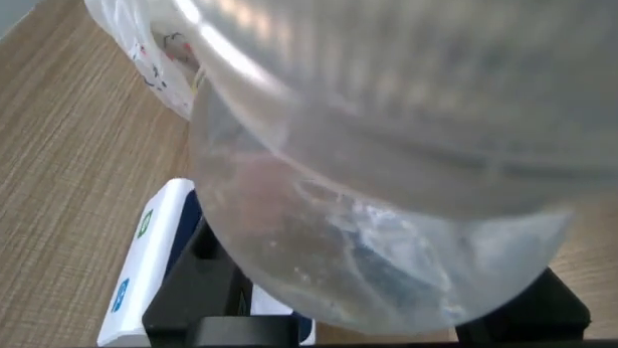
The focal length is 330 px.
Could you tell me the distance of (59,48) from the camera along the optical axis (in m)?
0.263

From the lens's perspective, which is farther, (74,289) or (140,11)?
(140,11)

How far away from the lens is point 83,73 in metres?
0.265

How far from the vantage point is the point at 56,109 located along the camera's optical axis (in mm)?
239

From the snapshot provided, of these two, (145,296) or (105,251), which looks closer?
(145,296)

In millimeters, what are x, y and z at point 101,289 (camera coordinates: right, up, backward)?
(-129, -72, -204)

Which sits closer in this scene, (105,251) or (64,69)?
(105,251)

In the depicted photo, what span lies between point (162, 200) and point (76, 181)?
6.9cm

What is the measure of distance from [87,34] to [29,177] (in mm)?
145

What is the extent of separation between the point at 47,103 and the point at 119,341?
17.8 centimetres

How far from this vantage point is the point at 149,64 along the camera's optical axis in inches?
10.33

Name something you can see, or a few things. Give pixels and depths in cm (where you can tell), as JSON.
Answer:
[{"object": "scanner", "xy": [154, 262], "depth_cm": 18.0}, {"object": "bottle", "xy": [392, 167]}]

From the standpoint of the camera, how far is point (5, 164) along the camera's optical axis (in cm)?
20.5

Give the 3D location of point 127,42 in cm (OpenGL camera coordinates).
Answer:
(-14.8, 10.7, -26.7)

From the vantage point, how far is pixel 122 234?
0.227 metres

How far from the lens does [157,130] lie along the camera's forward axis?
0.924 feet

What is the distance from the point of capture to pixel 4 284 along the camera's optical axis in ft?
0.588

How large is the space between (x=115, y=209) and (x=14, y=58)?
13.3 cm
